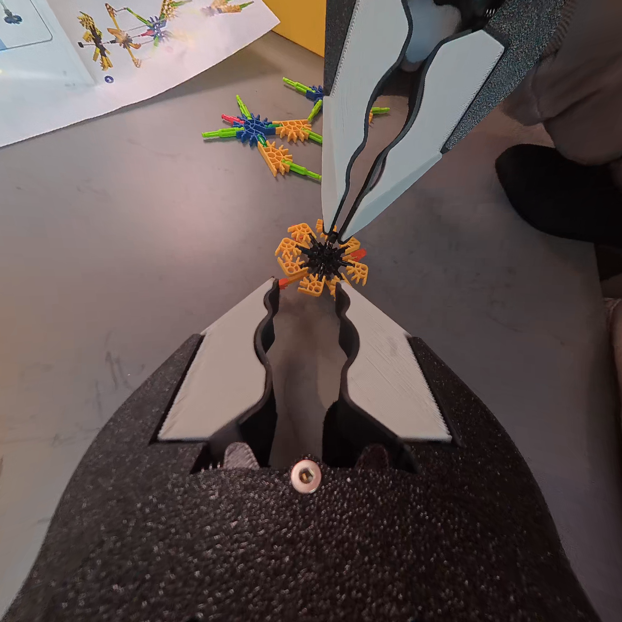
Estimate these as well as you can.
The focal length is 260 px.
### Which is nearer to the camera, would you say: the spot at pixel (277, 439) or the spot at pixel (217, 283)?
The spot at pixel (277, 439)

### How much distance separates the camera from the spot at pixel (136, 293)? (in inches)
6.4 in

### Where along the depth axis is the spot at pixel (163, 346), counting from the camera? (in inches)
6.0 in

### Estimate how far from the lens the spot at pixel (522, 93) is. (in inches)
8.5 in

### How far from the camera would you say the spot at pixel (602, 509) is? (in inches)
6.6 in

